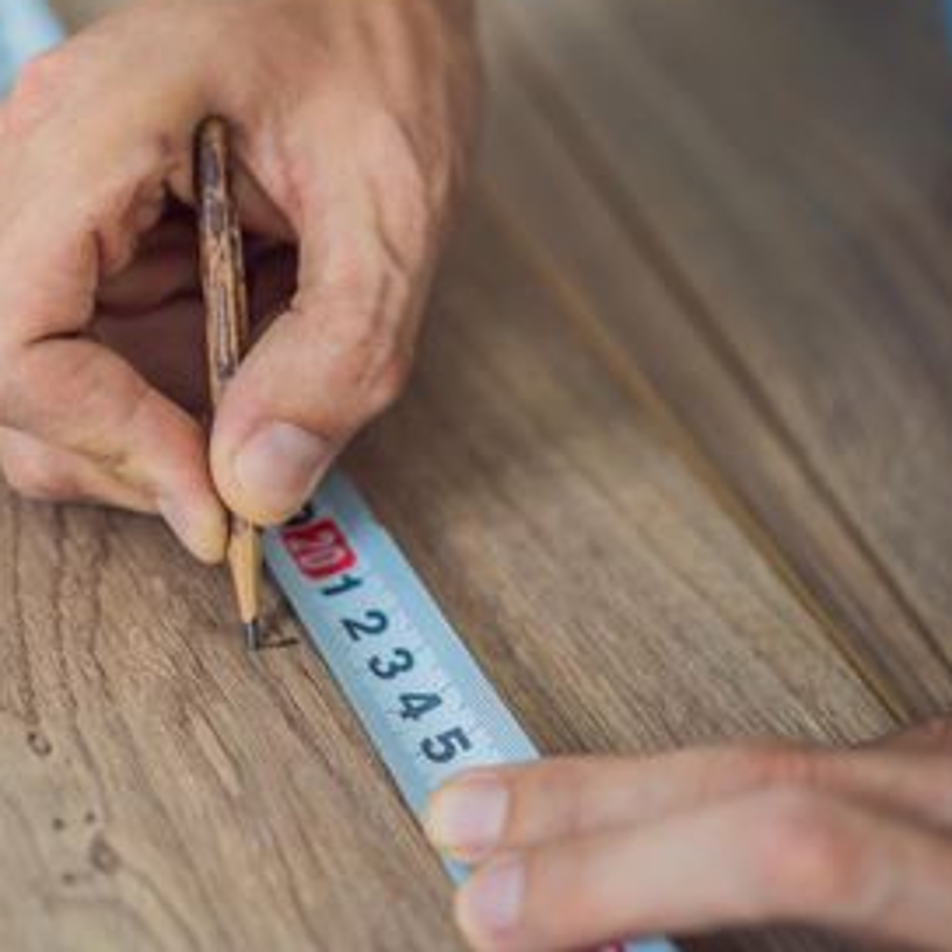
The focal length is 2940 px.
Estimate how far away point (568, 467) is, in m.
0.579
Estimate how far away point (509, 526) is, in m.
0.565
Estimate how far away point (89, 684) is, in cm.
52.4
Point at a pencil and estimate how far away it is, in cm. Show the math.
Location: (222, 323)
Endpoints: (208, 120), (250, 645)
Size in the image = √((250 - 208)² + (645 - 120)²) = 527 px
True size ≈ 9.6 cm
Depth = focal length · true size / size in the image = 2940 · 9.6 / 527 = 53.6 cm
